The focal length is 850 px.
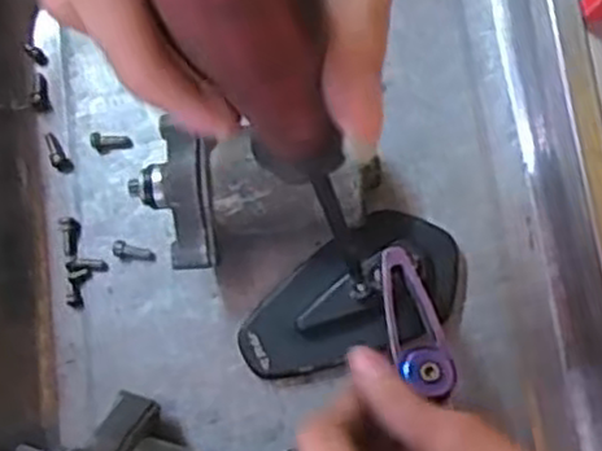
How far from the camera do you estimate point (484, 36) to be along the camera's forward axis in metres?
0.420

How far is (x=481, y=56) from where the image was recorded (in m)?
0.421

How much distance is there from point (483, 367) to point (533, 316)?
0.033m

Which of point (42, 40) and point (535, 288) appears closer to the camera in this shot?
point (535, 288)

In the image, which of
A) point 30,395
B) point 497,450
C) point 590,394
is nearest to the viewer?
point 497,450

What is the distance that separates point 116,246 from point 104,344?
47 mm

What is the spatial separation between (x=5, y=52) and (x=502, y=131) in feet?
0.853

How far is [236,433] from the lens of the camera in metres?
0.392

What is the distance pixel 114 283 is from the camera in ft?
1.365

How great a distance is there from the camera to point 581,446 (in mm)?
366

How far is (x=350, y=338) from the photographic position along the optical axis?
387 millimetres

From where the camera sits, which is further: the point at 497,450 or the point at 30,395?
the point at 30,395

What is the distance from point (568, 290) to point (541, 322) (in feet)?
0.063

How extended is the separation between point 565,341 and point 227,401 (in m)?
0.157

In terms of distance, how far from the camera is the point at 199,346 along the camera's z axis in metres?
0.402

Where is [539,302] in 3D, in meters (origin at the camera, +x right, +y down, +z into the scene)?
(0.109, 0.035, 0.389)

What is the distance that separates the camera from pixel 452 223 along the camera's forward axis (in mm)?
400

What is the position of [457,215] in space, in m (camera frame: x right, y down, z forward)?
(0.074, -0.005, 0.401)

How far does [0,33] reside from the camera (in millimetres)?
441

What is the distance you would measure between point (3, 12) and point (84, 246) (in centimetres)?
13.1

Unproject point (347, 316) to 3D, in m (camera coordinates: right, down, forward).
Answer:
(0.021, 0.041, 0.384)

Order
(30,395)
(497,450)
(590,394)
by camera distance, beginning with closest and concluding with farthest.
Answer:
(497,450) < (590,394) < (30,395)

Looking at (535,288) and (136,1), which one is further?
(535,288)
